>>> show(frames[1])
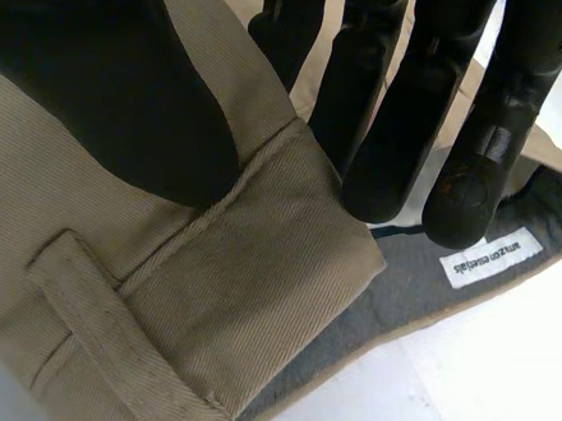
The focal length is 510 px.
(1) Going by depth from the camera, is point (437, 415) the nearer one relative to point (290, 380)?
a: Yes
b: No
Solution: b: No
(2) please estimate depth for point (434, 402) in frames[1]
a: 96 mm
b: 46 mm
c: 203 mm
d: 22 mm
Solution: c: 203 mm
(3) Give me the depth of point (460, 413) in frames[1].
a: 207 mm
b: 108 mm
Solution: a: 207 mm
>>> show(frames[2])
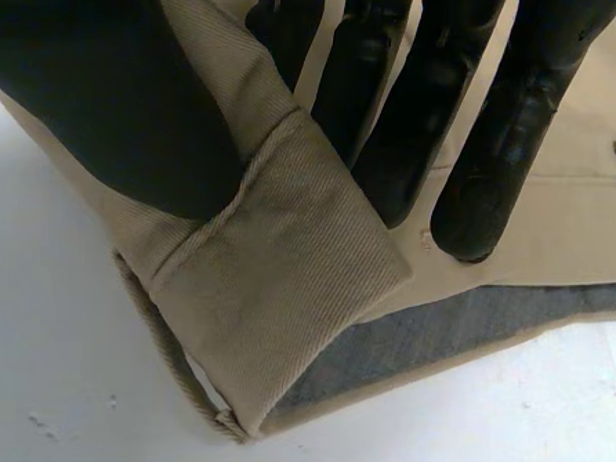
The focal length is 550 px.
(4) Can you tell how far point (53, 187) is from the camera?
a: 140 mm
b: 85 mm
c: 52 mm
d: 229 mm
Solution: a: 140 mm
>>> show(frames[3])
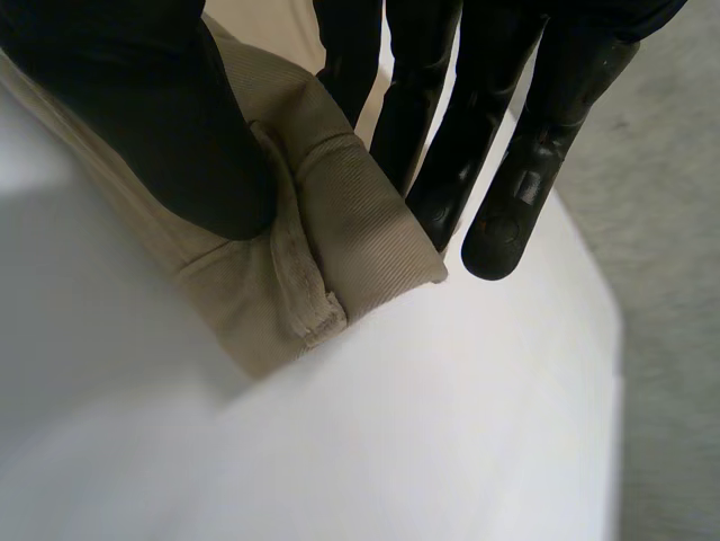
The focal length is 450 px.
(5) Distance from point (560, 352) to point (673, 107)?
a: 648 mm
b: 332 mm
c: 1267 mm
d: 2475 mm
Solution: b: 332 mm
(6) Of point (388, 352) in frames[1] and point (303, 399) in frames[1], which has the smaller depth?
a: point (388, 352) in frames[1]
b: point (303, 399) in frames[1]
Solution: b: point (303, 399) in frames[1]
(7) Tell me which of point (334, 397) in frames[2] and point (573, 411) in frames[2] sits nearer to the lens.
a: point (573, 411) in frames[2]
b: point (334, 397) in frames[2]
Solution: b: point (334, 397) in frames[2]
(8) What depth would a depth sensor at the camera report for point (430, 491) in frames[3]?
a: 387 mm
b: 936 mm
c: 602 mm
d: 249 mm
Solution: d: 249 mm
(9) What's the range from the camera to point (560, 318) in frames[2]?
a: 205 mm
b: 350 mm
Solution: a: 205 mm
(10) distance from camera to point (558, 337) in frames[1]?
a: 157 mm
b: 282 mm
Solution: b: 282 mm
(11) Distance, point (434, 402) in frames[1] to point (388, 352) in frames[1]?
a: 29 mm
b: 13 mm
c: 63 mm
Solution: a: 29 mm
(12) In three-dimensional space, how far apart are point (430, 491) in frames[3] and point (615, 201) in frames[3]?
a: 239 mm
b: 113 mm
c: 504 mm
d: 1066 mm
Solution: c: 504 mm
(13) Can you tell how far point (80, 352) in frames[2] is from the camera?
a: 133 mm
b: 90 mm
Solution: a: 133 mm
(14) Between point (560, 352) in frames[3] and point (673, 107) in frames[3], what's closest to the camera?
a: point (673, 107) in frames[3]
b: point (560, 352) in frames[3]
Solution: b: point (560, 352) in frames[3]
